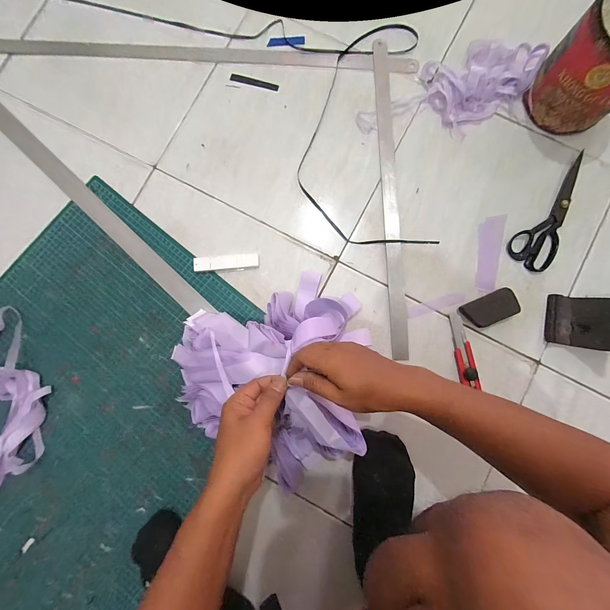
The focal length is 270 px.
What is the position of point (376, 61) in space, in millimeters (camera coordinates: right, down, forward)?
(138, -471, 523)

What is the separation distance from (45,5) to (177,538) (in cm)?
99.4

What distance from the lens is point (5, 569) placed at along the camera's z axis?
18.22 inches

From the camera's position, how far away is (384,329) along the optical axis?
48.6 cm

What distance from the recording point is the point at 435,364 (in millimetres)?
475

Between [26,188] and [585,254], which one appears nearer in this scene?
[585,254]

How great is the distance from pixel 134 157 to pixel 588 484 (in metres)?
0.781

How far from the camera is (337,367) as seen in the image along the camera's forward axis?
30.2 cm

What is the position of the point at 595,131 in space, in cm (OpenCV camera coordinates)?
(55.2, -33.0, 51.4)

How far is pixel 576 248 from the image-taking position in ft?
1.600

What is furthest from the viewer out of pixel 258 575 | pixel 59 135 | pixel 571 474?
pixel 59 135

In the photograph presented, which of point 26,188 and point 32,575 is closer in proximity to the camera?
point 32,575

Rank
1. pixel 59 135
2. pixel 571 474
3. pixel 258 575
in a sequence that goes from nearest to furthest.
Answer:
pixel 571 474, pixel 258 575, pixel 59 135

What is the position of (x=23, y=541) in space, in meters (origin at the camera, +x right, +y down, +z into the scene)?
(-0.488, 0.409, 0.468)

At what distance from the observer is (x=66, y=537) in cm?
47.7

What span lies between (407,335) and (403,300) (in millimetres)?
64

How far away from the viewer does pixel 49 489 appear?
0.477 m

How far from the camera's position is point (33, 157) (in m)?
0.531

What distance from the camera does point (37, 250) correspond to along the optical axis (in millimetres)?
505

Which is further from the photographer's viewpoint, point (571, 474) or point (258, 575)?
point (258, 575)

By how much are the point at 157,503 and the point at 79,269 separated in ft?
1.463

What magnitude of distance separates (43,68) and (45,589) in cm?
97.7

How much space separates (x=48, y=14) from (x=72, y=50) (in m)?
0.094
